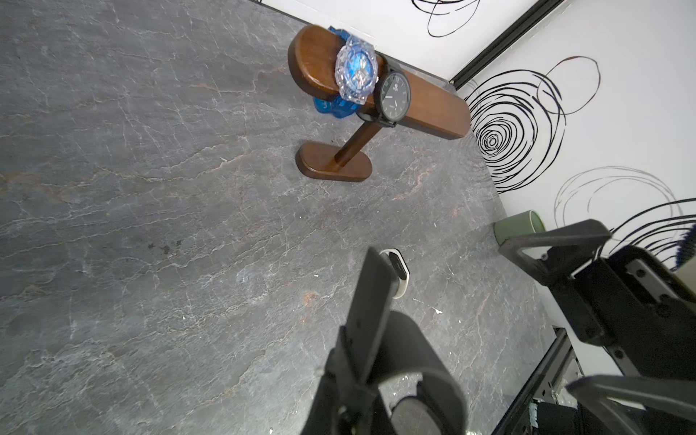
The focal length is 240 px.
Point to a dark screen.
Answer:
[398, 265]

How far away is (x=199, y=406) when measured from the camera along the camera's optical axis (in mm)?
203

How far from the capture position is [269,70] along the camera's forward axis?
35.8 centimetres

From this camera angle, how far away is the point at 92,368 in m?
0.177

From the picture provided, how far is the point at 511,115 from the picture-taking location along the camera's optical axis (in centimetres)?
69.1

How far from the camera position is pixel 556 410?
0.415m

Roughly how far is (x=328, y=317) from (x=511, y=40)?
0.820m

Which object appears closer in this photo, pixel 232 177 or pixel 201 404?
pixel 201 404

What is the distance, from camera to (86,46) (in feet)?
0.779

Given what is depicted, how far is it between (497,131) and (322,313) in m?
0.735

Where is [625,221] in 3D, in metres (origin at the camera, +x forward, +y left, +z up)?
(0.542, -0.624, -0.003)

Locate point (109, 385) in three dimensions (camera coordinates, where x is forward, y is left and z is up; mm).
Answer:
(179, 175, -114)

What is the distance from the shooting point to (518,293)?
57.1 cm

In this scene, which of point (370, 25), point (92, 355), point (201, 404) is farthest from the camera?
point (370, 25)

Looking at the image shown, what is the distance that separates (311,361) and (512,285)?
52.2cm

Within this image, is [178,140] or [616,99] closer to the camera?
[178,140]

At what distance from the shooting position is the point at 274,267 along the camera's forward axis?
27.3 cm

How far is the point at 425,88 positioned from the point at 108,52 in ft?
1.079
